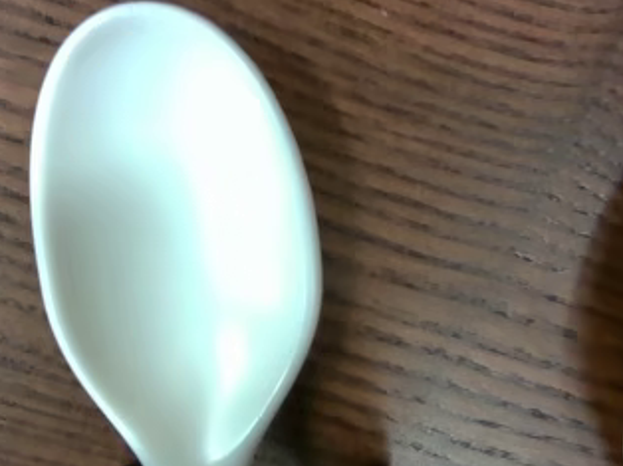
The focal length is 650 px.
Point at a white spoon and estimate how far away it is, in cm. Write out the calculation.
Pixel: (173, 223)
Edges: (55, 329), (321, 296)
Size in the image = sqrt((321 - 55)**2 + (329 - 296)**2) = 268 px
True size ~ 3.3 cm
Depth = focal length * true size / size in the image = 650 * 3.3 / 268 = 8.0 cm
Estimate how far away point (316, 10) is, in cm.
7.3
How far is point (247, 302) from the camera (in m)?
0.08
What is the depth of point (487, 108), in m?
0.08
